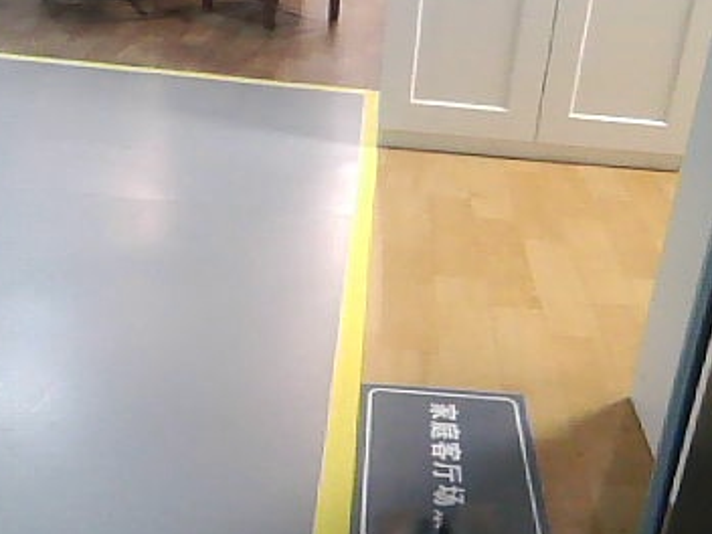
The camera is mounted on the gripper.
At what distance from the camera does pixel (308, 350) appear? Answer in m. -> The camera is 1.95 meters from pixel (308, 350).
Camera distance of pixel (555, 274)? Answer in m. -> Around 2.30 meters.
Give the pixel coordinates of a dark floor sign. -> (450, 466)
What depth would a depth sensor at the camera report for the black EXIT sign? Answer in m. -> There isn't a black EXIT sign in this view.
